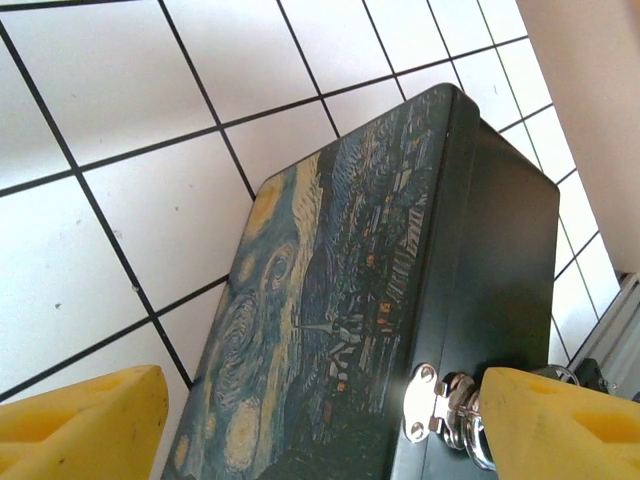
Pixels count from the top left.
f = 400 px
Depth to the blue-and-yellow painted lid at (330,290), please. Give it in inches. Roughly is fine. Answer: 7 inches
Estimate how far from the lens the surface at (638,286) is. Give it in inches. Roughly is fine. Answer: 25 inches
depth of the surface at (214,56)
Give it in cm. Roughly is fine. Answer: 29 centimeters
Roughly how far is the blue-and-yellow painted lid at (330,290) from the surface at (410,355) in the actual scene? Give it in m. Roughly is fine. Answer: 0.06 meters
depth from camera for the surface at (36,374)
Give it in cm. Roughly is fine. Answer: 21 centimeters
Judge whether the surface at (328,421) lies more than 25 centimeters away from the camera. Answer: No
